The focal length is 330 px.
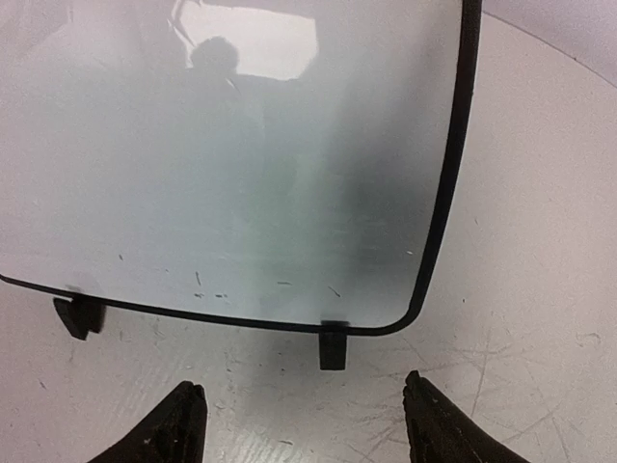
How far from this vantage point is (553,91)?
245 millimetres

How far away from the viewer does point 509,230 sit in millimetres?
200

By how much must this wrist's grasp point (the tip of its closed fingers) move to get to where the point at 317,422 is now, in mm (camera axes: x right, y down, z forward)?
(7, 57, 73)

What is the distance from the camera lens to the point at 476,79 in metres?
0.250

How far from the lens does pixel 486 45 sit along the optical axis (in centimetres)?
26.8

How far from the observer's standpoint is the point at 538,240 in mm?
196

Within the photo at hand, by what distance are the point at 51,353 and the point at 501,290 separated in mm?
318

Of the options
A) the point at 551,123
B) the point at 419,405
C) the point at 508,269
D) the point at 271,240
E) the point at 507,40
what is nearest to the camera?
the point at 419,405

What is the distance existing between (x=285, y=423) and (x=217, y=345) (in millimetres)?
61

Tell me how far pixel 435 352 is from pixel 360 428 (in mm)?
62

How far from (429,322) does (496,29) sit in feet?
1.075

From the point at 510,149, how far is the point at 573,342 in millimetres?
154

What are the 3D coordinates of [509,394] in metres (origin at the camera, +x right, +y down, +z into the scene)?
(0.130, 0.101, 0.162)

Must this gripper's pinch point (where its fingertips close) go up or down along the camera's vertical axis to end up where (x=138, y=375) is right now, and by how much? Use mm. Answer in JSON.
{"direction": "down", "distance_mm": 40}

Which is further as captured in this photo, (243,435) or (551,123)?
(551,123)

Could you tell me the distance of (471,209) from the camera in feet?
0.677

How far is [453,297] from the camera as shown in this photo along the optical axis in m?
0.187

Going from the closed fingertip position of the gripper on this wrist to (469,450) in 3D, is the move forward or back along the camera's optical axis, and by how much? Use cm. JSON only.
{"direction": "back", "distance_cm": 3.9}

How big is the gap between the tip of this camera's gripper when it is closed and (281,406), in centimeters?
9.3

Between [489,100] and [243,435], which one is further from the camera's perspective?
[489,100]

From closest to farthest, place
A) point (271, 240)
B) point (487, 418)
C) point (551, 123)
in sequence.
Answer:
point (271, 240) < point (487, 418) < point (551, 123)

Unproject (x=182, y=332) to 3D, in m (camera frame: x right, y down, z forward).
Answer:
(-0.073, 0.061, 0.190)

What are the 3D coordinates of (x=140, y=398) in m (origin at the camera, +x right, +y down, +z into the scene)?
(-0.102, 0.105, 0.175)

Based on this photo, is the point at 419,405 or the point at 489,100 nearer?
the point at 419,405

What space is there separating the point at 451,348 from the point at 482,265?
0.188ft

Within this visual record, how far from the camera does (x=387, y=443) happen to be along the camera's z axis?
0.160m

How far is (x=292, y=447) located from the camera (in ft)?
0.534
